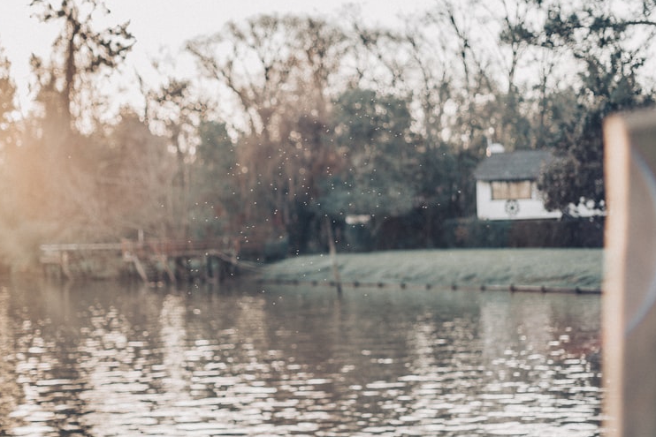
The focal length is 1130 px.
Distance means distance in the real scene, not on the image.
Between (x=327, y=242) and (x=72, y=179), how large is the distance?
14.8 meters

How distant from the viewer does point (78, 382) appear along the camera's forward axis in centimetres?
2149

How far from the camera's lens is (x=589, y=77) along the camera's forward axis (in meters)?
30.7

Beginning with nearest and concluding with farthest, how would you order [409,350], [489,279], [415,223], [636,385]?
[636,385], [409,350], [489,279], [415,223]

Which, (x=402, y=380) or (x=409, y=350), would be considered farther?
(x=409, y=350)

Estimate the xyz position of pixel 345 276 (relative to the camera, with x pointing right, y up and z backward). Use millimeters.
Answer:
(788, -2665, -51895)

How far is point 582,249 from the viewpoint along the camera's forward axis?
1935 inches

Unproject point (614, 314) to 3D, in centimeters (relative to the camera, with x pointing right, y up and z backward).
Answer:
(62, -21, -247)

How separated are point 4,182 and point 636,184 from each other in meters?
77.1

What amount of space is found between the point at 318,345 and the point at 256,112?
38.0m

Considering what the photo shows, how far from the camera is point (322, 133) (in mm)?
61306

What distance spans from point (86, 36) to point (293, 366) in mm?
46416

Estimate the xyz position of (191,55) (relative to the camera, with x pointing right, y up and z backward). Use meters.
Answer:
(-7.78, 9.32, -64.49)

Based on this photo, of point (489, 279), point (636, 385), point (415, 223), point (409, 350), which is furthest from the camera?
point (415, 223)

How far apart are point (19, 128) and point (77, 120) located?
871 cm

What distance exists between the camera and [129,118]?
205 feet

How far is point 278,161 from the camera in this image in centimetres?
6099

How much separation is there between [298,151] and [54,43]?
16.6 metres

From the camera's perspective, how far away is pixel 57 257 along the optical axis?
64.2 meters

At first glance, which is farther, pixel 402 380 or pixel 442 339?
pixel 442 339

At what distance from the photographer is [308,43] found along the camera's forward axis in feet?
212

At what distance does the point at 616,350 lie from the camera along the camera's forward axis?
2.47m

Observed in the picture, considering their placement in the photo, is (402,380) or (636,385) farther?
(402,380)
